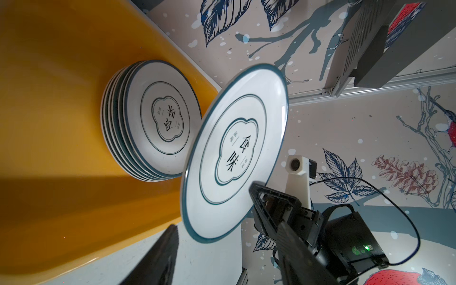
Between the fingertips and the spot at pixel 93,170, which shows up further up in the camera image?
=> The spot at pixel 93,170.
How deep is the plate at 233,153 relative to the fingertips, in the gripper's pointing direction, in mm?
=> 81 mm.
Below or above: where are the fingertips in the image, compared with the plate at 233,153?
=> Below.
